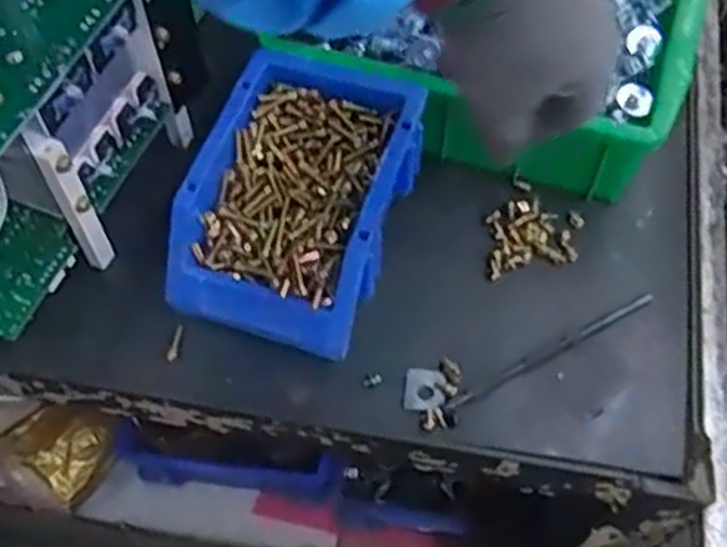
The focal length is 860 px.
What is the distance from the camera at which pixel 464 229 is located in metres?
0.523

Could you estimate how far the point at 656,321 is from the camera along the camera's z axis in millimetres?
492

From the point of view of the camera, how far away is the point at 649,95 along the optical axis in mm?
484

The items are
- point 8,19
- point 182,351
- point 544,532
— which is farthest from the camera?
point 544,532

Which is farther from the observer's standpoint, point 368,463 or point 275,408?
point 368,463

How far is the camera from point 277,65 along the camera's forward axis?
49.5 cm

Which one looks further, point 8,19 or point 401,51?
point 401,51

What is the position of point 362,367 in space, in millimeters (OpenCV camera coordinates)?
(0, 51, 474)

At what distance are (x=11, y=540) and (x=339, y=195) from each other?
0.907m

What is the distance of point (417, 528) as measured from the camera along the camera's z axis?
797mm

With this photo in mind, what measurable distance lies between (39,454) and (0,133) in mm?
465

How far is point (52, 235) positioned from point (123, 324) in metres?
0.064

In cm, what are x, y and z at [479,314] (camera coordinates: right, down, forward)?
(6.6, 2.3, 49.5)

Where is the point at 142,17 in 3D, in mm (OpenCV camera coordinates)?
(-118, -137, 459)

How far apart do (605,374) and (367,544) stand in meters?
0.414

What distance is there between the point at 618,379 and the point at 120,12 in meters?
0.325

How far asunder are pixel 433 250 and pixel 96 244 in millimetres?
197

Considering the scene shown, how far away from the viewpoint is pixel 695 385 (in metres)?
0.475

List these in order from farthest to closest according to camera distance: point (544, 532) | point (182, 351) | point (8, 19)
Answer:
point (544, 532) → point (182, 351) → point (8, 19)

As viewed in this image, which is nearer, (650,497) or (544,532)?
(650,497)

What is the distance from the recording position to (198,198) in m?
0.457

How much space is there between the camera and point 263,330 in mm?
465

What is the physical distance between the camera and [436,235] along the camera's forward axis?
0.522 meters
